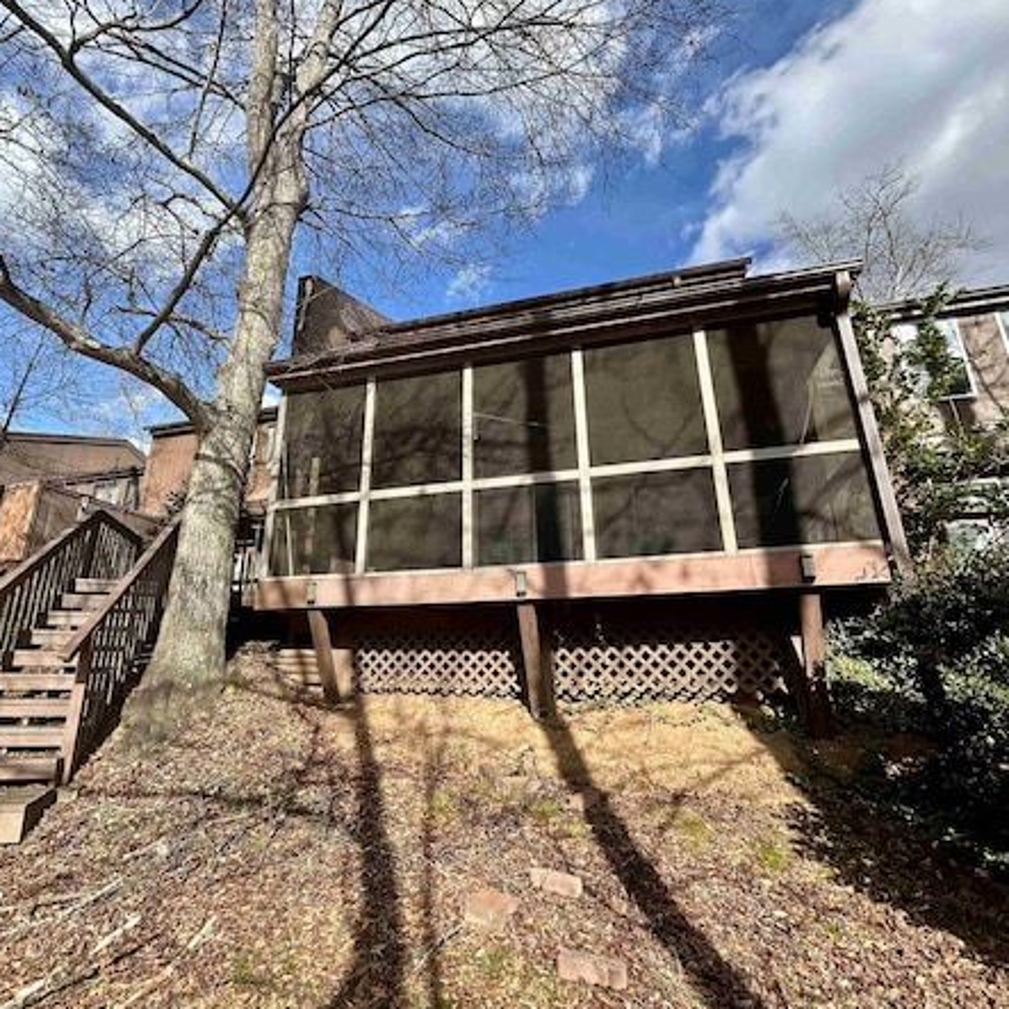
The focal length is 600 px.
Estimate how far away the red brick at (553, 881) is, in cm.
329.2
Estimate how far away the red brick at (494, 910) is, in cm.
304.1
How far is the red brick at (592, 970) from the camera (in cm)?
261.7
